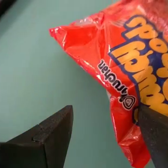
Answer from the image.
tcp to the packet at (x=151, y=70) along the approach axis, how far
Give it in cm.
Around 0.6 cm forward.
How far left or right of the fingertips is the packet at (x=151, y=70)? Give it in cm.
3.1 cm right, more or less.
